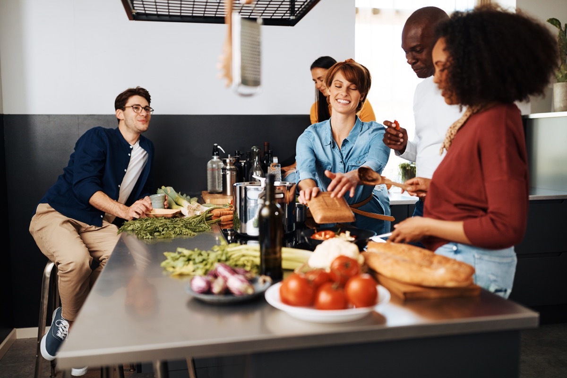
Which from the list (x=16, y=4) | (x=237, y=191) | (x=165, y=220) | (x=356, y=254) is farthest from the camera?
(x=16, y=4)

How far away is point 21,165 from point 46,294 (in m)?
1.28

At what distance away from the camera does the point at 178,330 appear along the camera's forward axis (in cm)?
110

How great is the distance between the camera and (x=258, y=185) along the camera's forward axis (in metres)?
2.09

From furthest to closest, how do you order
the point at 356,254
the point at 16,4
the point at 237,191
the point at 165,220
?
the point at 16,4
the point at 165,220
the point at 237,191
the point at 356,254

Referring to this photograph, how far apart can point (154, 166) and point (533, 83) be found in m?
3.03

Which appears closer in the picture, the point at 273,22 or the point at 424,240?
the point at 424,240

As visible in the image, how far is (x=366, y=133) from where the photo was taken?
251 centimetres

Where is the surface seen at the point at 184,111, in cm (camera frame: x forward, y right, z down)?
(385, -78, -61)

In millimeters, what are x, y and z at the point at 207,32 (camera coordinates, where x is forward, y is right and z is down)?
(3822, -594, -1227)

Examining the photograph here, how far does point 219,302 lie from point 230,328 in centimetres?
15

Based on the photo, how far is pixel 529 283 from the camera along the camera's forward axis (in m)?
3.78

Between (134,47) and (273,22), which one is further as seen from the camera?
(134,47)

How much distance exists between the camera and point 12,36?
11.5ft

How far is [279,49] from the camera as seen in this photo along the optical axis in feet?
13.0

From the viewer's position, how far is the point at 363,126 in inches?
101

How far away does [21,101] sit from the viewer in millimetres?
3541

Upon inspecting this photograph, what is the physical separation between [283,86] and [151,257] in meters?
2.51

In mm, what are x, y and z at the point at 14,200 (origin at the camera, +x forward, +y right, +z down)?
(3609, -1991, 86)

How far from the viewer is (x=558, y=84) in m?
4.00

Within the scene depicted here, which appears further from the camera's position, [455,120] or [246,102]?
[246,102]

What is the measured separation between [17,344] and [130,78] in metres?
2.14

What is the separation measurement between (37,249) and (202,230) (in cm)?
198
